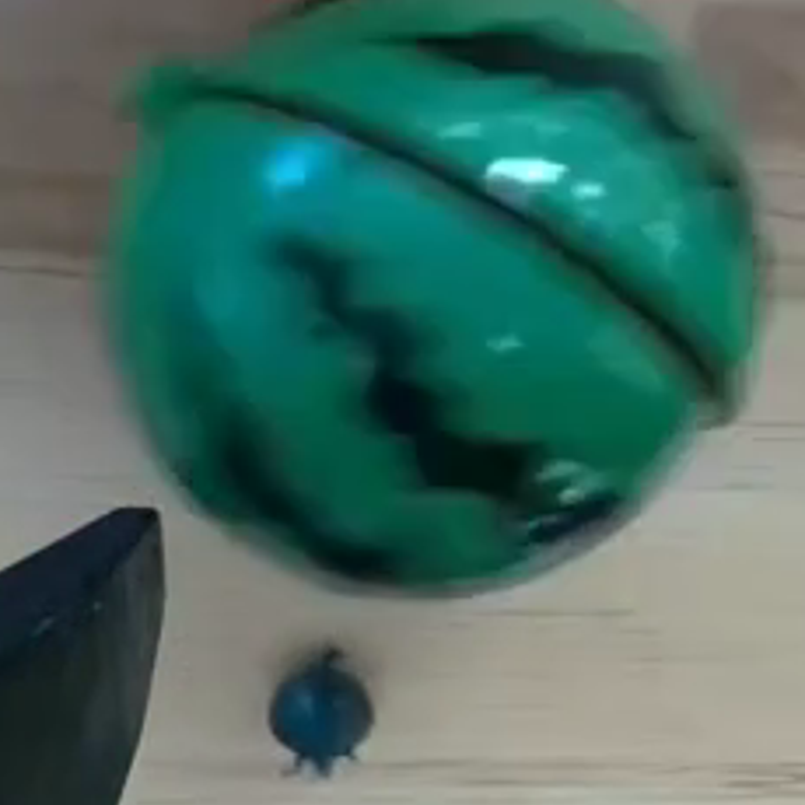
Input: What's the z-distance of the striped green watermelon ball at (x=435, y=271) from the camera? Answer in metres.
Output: Around 0.092 metres.
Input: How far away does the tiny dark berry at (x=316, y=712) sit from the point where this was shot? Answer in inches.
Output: Around 6.5 inches.
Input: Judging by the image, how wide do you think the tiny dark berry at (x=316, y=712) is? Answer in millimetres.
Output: Around 15 millimetres.
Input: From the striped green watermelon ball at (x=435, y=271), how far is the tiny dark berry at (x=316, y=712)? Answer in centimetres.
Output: Around 9.4 centimetres.
